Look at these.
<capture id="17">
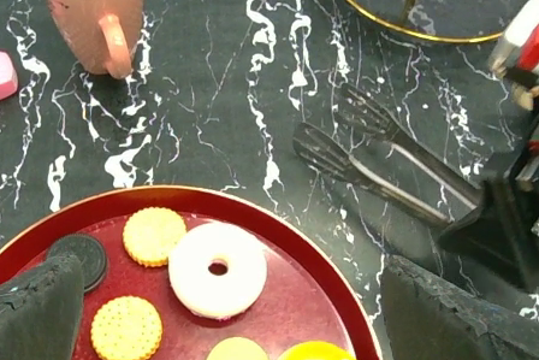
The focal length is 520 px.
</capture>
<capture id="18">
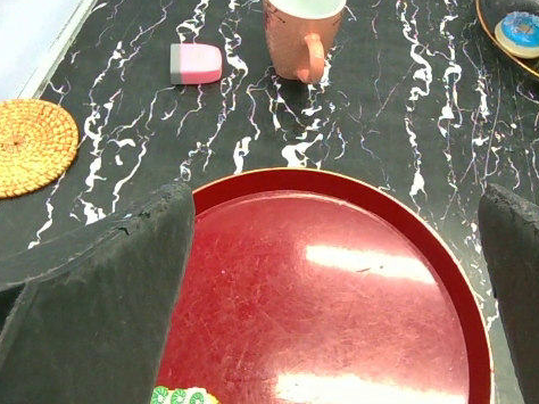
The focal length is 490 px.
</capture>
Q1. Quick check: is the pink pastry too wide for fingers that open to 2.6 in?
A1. No

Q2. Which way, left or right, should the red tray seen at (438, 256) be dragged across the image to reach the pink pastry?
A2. Left

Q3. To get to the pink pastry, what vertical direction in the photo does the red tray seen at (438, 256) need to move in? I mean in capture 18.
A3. Up

